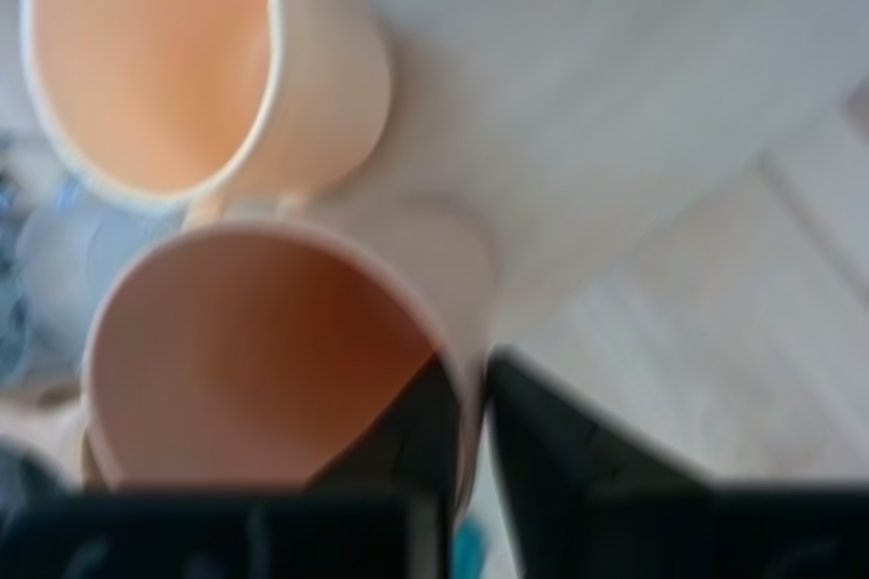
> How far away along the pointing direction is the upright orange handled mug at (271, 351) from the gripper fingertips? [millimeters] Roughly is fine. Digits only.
47
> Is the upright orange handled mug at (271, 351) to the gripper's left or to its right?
left
